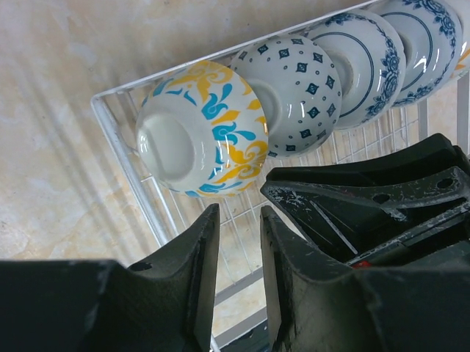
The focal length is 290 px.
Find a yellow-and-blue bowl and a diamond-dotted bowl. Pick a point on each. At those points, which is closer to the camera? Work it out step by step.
Yellow-and-blue bowl: at (197, 128), depth ≈ 19.8 cm
Diamond-dotted bowl: at (297, 91), depth ≈ 22.0 cm
Compare the depths: 19.8 < 22.0
Closer to the camera: yellow-and-blue bowl
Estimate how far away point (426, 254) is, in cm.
16.7
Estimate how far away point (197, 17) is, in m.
0.303
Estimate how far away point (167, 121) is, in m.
0.204
